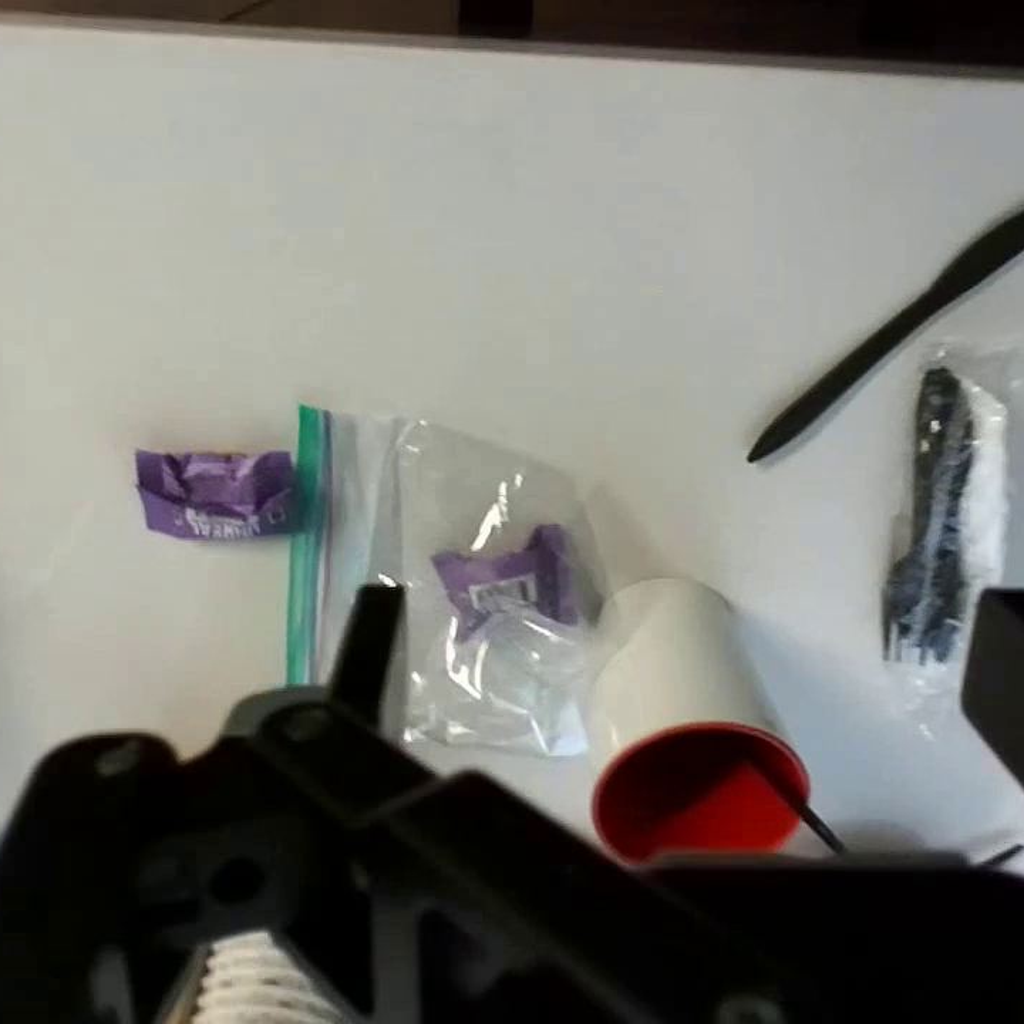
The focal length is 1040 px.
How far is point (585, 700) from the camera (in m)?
0.50
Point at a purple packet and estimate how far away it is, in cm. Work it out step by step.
Position in the image: (212, 495)
Endpoints: (139, 494), (290, 496)
Size in the image = sqrt((290 - 139)^2 + (496 - 494)^2) = 151 px
Real size: about 6.9 cm
Distance = focal length * real size / size in the image = 1040 * 6.9 / 151 = 47.5 cm
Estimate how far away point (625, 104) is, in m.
0.39
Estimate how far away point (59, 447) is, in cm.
47.2
